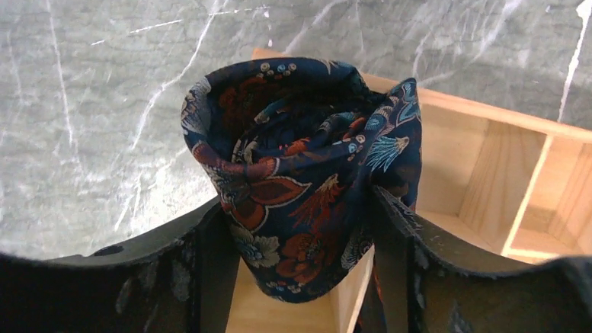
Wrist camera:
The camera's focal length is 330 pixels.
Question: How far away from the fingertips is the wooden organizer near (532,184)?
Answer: Around 121 mm.

